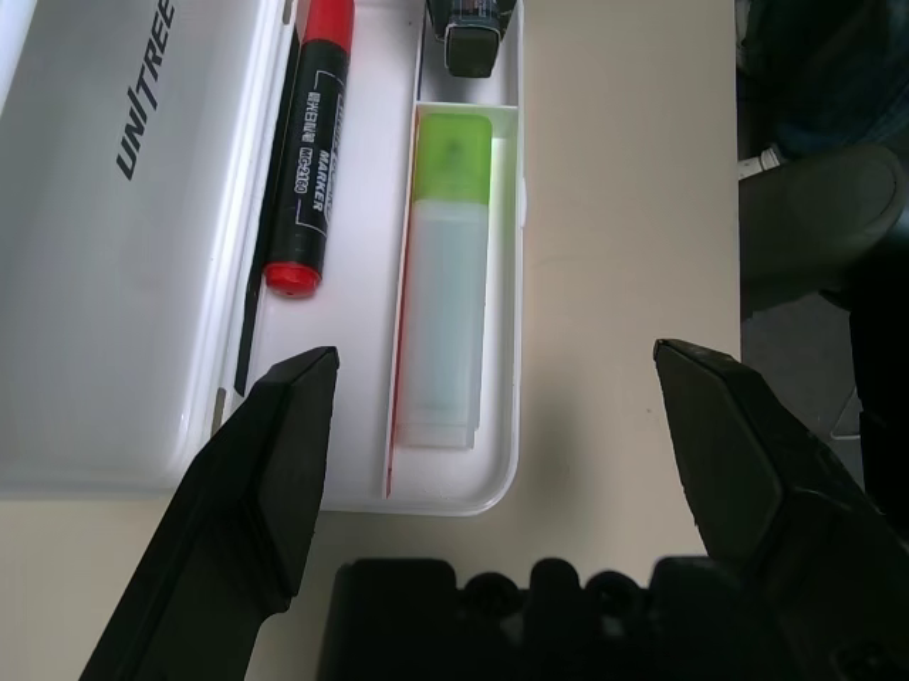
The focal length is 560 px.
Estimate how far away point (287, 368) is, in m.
0.104
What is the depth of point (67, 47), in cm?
10.8
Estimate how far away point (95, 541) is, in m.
0.157
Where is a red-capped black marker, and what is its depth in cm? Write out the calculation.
Position in the image: (307, 173)
Endpoints: (284, 143), (337, 150)
Span in pixels = sqrt((337 - 284)**2 + (150 - 143)**2) = 53 px
Actual span ~ 1.7 cm
Distance = focal length * actual span / span in pixels = 560 * 1.7 / 53 = 18.0 cm
